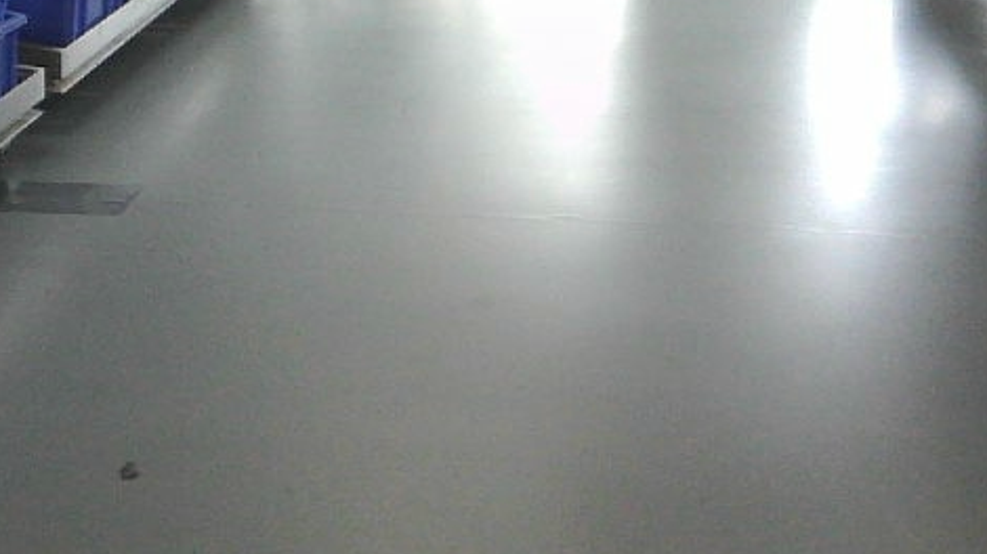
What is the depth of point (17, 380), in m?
1.57
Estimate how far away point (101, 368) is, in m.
1.64
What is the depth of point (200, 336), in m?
1.73
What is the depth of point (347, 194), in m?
2.19
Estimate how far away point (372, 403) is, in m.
1.54
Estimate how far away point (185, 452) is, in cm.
143.7
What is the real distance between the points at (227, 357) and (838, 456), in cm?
94.6
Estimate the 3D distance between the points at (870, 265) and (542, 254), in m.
0.60
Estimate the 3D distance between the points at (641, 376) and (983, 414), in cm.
49.4
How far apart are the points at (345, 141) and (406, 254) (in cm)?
60.0
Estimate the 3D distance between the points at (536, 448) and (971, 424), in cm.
61.2
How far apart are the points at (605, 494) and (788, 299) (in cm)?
59.4
